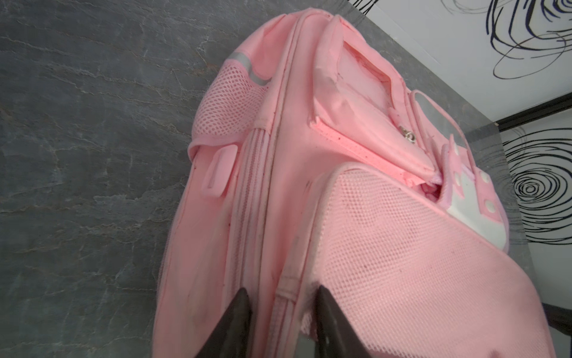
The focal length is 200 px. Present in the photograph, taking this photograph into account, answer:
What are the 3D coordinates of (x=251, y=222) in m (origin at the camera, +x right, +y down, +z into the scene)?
(-0.015, 0.017, 0.092)

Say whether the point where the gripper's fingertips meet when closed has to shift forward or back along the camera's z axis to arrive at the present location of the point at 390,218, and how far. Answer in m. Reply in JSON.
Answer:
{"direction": "forward", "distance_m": 0.023}

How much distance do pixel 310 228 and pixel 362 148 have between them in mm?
72

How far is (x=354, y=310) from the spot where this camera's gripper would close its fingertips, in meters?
0.037

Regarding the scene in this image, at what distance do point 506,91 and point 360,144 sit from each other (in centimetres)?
77.6

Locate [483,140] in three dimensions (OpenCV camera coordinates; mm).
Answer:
(559, -110, 560)

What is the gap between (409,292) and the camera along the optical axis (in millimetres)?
118

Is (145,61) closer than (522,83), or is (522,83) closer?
(145,61)

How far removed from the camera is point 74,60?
0.168 meters

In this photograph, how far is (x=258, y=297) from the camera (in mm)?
80

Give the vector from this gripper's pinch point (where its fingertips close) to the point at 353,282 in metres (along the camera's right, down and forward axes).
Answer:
(0.036, -0.003, 0.007)

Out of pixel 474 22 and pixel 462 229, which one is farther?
pixel 474 22

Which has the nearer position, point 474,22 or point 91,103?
point 91,103

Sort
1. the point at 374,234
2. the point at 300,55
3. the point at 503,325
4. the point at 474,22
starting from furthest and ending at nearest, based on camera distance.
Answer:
the point at 474,22
the point at 503,325
the point at 300,55
the point at 374,234

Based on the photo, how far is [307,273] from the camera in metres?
0.078

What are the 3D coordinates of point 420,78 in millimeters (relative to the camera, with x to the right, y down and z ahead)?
(320, -225, 467)

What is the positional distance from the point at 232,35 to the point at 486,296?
345mm

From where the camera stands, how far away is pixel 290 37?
5.65 inches

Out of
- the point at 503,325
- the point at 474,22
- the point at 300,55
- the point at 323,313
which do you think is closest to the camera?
the point at 323,313

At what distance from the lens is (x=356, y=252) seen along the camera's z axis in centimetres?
10.4

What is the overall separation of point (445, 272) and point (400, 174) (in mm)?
67

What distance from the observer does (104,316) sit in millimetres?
141

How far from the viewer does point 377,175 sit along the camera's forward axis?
0.376ft

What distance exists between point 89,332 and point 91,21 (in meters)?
0.239

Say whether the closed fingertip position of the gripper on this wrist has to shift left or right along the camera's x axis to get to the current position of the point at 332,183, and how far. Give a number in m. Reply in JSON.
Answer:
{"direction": "right", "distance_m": 0.025}

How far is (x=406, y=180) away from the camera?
0.154 m
